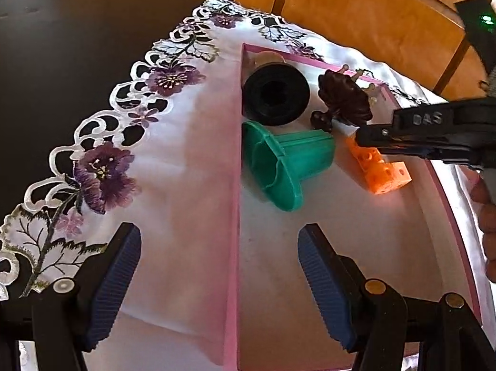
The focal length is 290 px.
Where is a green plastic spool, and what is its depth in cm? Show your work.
Pixel: (285, 159)
Endpoints: (279, 208), (289, 133)
Apparent span = sqrt((289 - 279)**2 + (208 - 133)**2) = 76 px
Physical span ~ 5.2 cm
Depth = focal length * physical span / apparent span = 290 * 5.2 / 76 = 19.8 cm
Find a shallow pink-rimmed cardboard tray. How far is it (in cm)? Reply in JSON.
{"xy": [401, 237], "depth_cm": 20.1}
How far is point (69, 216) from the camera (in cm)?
16.8
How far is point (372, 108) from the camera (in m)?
0.322
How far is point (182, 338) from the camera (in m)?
0.133
